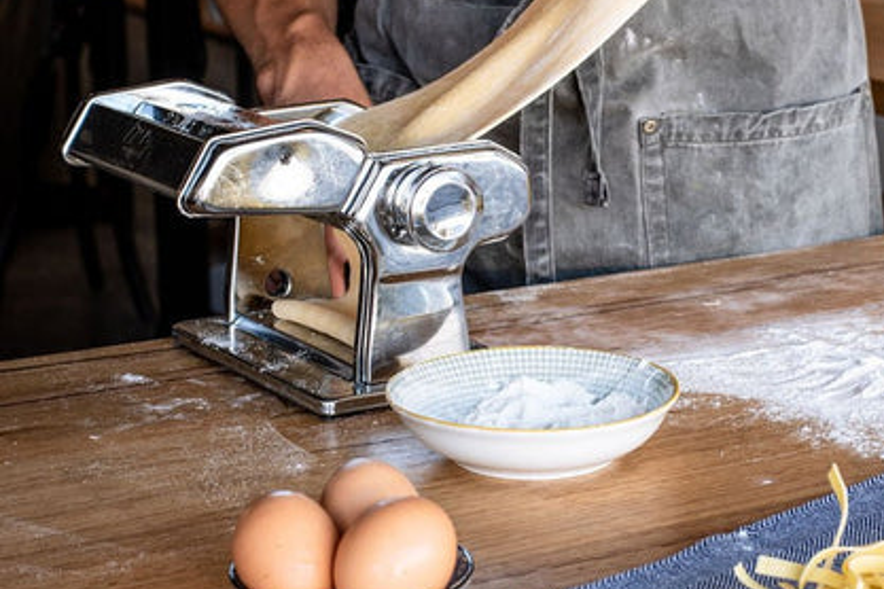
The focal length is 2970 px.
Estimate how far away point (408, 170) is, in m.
1.535
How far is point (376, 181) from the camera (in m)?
1.531
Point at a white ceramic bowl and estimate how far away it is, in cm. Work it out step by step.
Location: (531, 435)
Opposite edges: (393, 407), (675, 401)
Span in pixels = √((675 − 393)² + (407 − 401)²) = 282 px
Actual span ≈ 14.1 cm
Depth = focal length × actual span ÷ span in pixels = 2970 × 14.1 ÷ 282 = 148.5 cm
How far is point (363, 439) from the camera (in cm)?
152.7
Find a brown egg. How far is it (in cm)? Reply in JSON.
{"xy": [395, 554], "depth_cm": 126.8}
